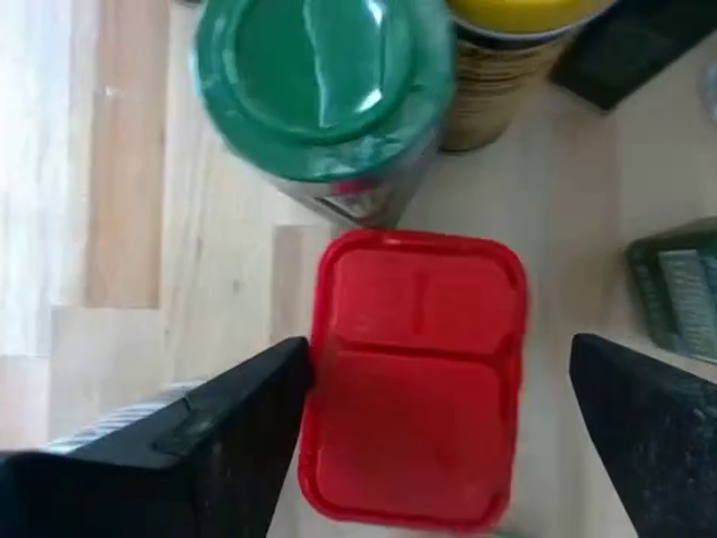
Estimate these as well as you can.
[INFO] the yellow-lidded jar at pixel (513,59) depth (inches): 4
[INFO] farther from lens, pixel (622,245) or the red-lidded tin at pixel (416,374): pixel (622,245)
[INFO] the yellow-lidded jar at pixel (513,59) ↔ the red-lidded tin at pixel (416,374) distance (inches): 3
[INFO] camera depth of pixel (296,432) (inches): 4
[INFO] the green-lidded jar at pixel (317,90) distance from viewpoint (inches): 3
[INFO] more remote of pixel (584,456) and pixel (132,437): pixel (584,456)
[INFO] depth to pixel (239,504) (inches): 3
